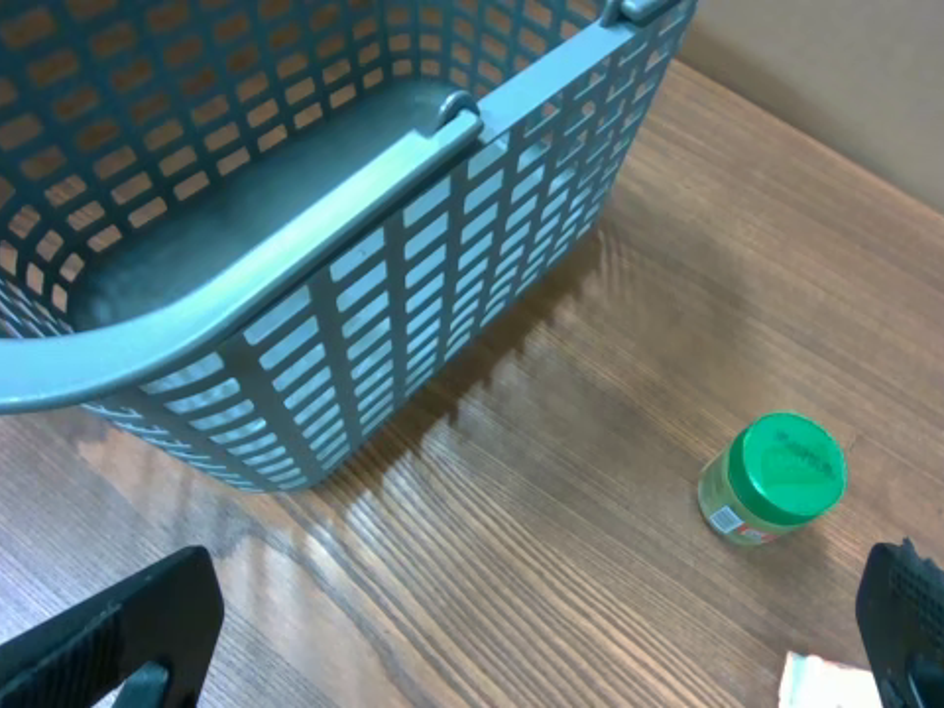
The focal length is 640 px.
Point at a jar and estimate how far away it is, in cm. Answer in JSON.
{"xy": [773, 480], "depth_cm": 37.5}
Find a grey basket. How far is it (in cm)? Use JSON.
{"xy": [250, 189], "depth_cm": 51.0}
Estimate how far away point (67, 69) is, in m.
0.37
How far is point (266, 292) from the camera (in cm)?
17.5
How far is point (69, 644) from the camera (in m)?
0.07
